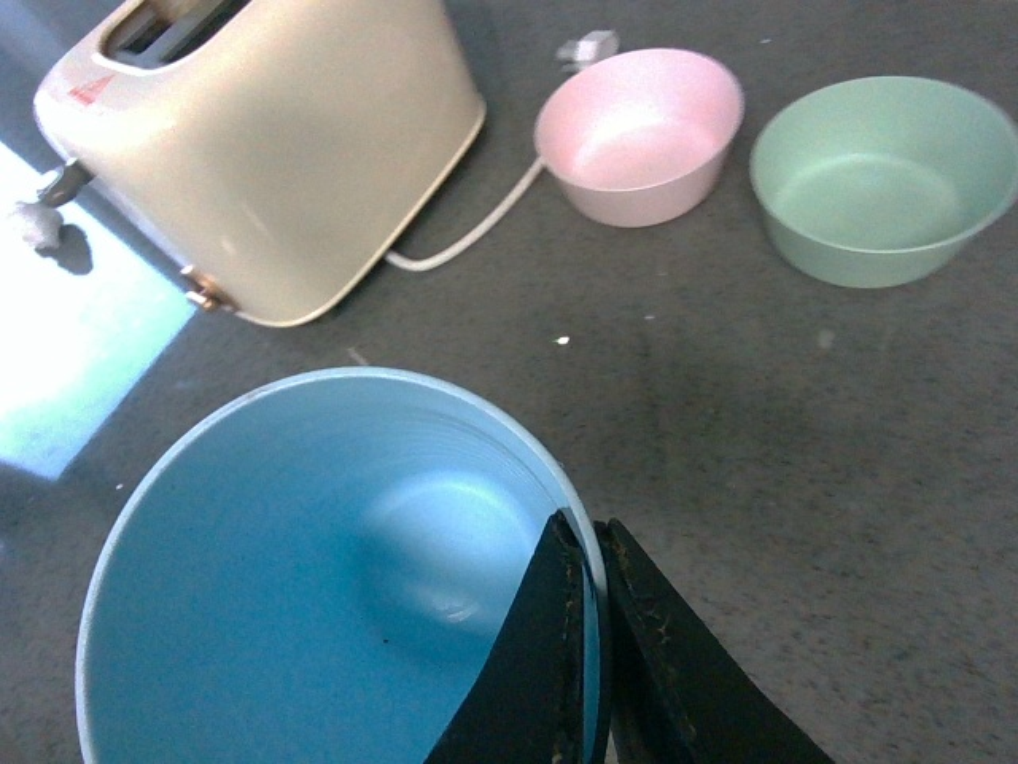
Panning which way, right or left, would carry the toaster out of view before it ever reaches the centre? right
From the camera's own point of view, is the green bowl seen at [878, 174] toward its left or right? right
